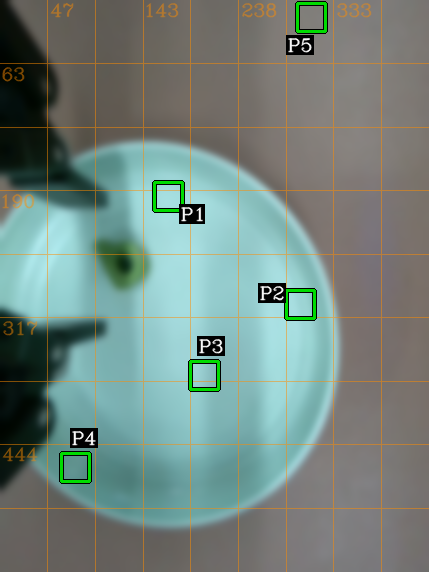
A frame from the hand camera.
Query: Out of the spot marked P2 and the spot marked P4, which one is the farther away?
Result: spot marked P4
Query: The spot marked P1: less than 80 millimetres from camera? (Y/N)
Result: N.
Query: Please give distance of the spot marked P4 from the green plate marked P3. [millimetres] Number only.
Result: 93
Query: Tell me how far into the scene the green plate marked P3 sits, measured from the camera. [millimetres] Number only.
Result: 193
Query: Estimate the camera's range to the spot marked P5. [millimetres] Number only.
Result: 171
